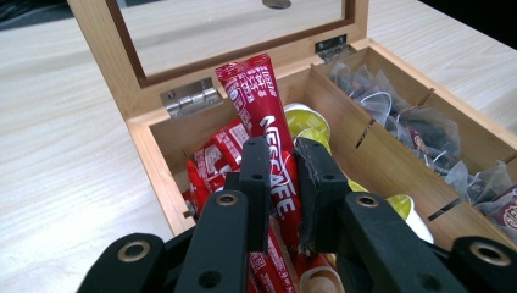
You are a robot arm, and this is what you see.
<question>If this photo were flipped left to right, would the lid hinge appear to the left or right of the capsules at [305, 119]?</question>
<answer>right</answer>
<question>If the arm carries something sideways from the lid hinge to the capsules at [305, 119], which direction does it move across the picture, right or left?</question>
<answer>right</answer>
<question>If you counted objects on each side of the photo's vertical midline, which side's count, right or left, would leave out the tea bags at [416, 128]?</question>
<answer>left</answer>
